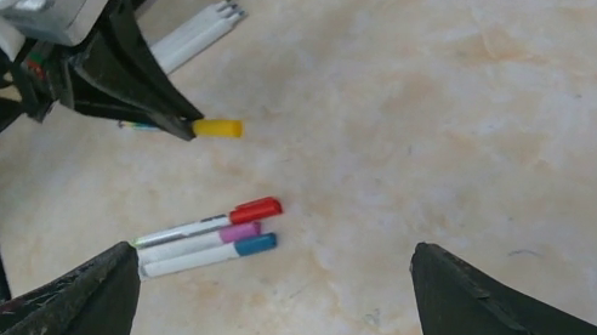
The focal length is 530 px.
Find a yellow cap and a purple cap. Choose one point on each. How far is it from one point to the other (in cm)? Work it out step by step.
Yellow cap: at (220, 129), depth ~ 33.2 cm
Purple cap: at (249, 230), depth ~ 39.6 cm
Offset across the image ~ 7.0 cm
Depth offset = 39.6 - 33.2 = 6.4 cm
Total distance = sqrt(offset across the image**2 + depth offset**2) = sqrt(7.0**2 + 6.4**2) = 9.5 cm
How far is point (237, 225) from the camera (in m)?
0.402
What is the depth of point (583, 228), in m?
0.299
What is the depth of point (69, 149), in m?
0.556
